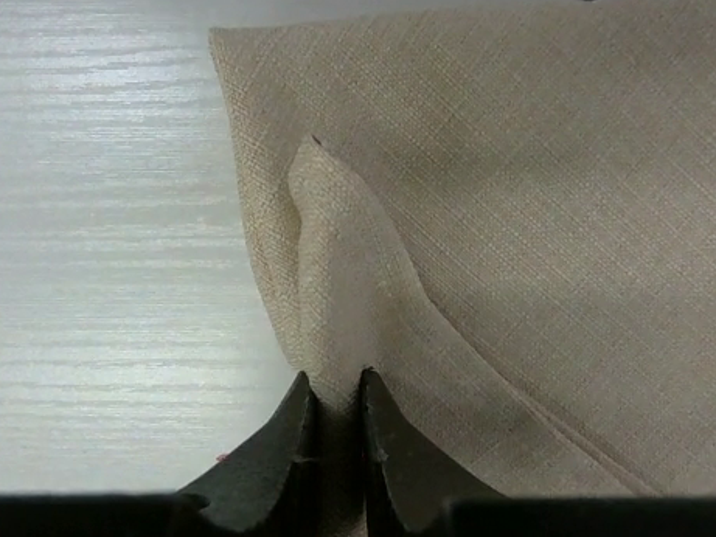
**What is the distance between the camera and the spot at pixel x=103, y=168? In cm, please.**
15.0 centimeters

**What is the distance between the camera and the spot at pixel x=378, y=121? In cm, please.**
14.4 centimeters

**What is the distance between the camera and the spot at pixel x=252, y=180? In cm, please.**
14.4 centimeters

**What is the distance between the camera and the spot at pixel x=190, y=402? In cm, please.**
15.5 centimeters

